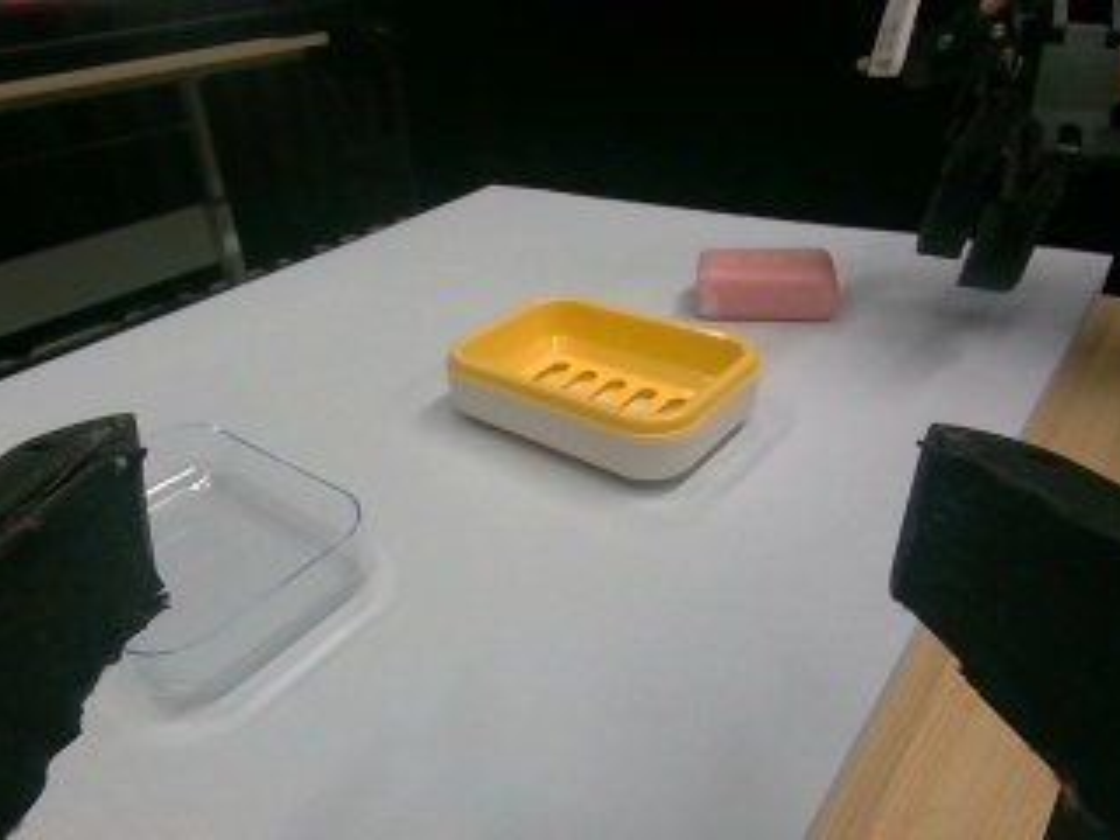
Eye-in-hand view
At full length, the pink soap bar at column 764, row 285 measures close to 7.3 centimetres.
